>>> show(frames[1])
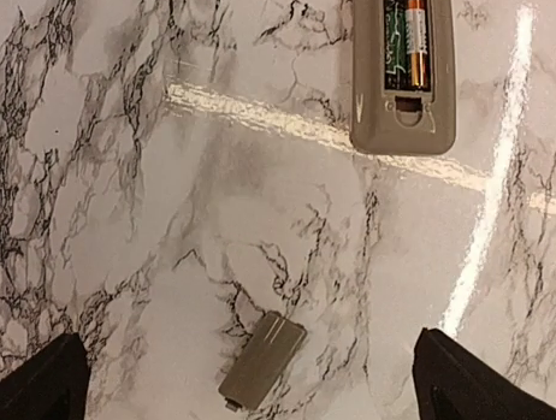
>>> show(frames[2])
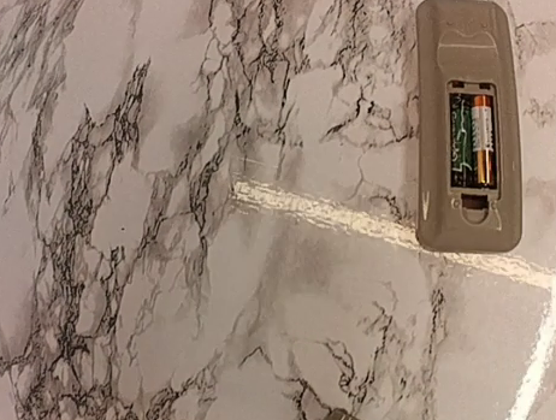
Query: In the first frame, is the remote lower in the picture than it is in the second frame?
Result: no
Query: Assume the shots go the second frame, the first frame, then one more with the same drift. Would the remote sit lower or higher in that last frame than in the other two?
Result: higher
